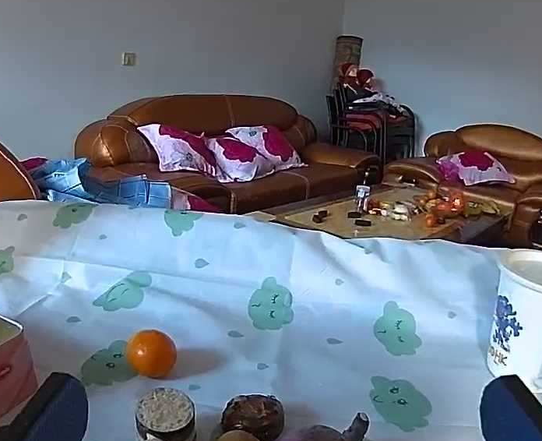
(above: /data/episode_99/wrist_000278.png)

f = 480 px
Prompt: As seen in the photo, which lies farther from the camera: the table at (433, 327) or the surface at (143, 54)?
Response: the surface at (143, 54)

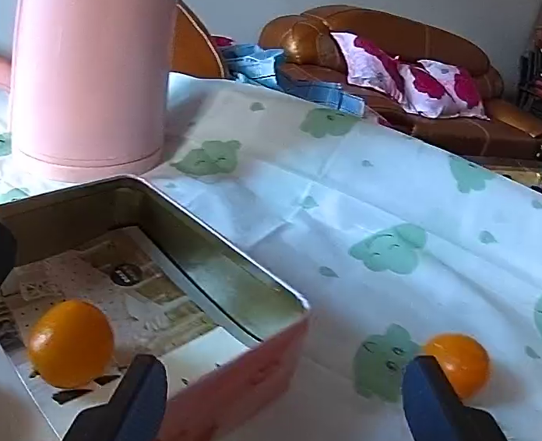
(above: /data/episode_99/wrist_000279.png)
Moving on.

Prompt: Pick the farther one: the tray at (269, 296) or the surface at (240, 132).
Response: the surface at (240, 132)

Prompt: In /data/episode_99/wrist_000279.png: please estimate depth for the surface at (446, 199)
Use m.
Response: 0.38 m

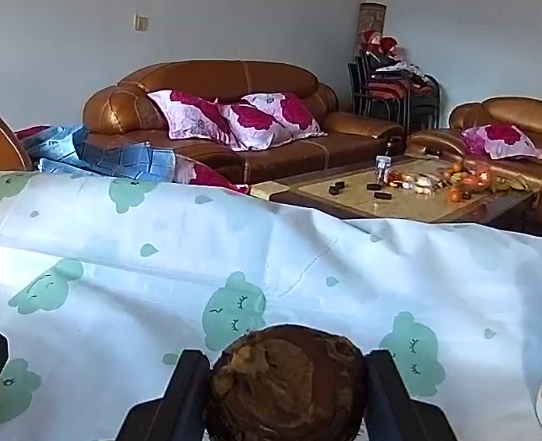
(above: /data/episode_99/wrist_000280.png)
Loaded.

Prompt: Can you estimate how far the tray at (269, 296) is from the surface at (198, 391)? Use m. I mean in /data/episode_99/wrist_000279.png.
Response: 0.07 m

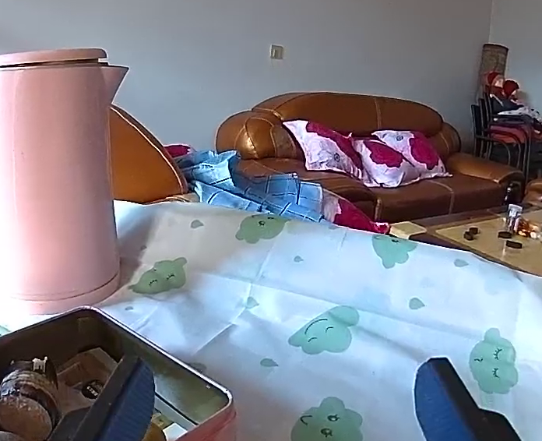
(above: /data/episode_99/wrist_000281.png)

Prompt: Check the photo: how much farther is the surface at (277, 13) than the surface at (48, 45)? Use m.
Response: 0.71 m

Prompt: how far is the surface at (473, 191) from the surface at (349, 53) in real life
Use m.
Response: 1.31 m

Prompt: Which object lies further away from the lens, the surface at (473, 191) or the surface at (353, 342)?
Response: the surface at (473, 191)

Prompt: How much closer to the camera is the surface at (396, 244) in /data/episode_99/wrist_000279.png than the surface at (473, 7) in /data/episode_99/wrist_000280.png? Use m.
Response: 3.35 m

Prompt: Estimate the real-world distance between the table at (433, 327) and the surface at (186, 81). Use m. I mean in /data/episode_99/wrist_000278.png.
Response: 3.18 m

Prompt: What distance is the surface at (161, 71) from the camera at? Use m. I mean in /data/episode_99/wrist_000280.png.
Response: 2.73 m

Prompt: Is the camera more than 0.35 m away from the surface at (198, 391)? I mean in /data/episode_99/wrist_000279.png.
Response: no

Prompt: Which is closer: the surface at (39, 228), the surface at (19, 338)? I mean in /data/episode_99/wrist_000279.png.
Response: the surface at (19, 338)

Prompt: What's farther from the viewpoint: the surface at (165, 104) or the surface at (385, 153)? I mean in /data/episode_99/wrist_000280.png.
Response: the surface at (385, 153)

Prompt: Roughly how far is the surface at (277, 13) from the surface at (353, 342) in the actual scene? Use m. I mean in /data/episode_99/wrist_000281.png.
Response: 2.87 m

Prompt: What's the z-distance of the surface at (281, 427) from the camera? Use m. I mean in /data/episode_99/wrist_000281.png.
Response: 0.28 m

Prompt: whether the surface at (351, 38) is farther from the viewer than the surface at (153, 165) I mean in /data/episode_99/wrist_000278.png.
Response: yes

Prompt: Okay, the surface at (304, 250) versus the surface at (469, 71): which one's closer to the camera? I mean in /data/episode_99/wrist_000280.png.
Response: the surface at (304, 250)

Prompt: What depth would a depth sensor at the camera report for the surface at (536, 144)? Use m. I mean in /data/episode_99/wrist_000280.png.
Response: 3.08 m

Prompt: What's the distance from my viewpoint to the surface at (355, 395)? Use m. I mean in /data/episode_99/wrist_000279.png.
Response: 0.23 m

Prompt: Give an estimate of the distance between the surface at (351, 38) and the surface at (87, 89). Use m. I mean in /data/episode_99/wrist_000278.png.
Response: 2.93 m

